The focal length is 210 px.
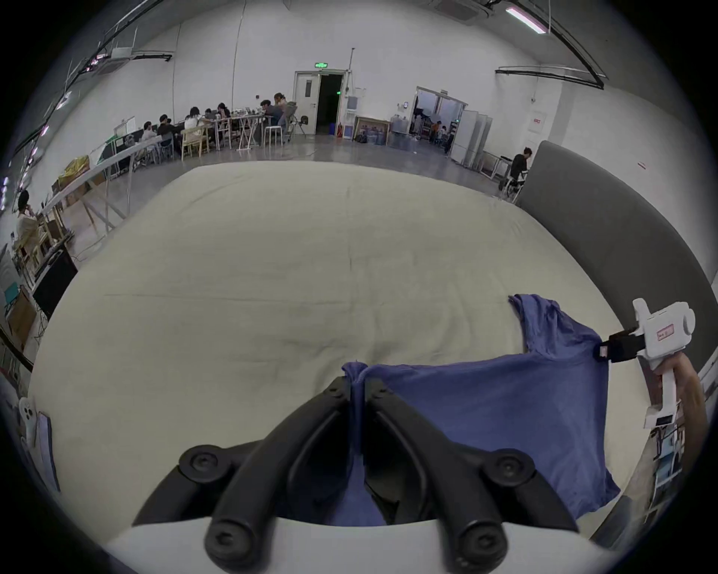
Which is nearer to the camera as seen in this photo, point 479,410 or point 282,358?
point 479,410

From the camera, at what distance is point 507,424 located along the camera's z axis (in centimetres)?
15.4

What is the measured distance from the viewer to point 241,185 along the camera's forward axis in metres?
0.622

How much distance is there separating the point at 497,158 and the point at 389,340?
704.0 cm

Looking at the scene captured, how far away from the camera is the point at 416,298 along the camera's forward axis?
0.352m

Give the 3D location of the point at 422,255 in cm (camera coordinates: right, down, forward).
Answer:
(13.9, -7.2, 44.5)

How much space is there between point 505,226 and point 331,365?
84.7 cm

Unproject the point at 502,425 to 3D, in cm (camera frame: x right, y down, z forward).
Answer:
(14.6, 14.0, 15.5)

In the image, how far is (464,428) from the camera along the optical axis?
0.155 meters

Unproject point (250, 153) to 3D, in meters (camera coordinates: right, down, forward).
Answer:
(-2.088, -2.585, 3.212)

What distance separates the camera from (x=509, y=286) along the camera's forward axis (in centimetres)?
42.3

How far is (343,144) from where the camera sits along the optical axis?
4543 millimetres

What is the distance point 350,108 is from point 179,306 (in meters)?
6.796

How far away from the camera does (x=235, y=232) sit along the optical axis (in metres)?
0.416

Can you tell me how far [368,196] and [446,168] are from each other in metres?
5.074

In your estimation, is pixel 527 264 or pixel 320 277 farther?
pixel 527 264

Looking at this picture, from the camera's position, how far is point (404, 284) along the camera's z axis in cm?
37.0

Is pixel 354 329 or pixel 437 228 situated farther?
pixel 437 228

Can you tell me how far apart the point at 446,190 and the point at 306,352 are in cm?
95.3

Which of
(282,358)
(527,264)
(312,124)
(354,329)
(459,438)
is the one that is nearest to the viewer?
(459,438)

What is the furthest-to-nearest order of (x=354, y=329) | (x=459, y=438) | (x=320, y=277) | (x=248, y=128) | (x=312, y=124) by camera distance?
1. (x=312, y=124)
2. (x=248, y=128)
3. (x=320, y=277)
4. (x=354, y=329)
5. (x=459, y=438)

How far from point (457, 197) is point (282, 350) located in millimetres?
925

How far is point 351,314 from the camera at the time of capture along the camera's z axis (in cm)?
30.9
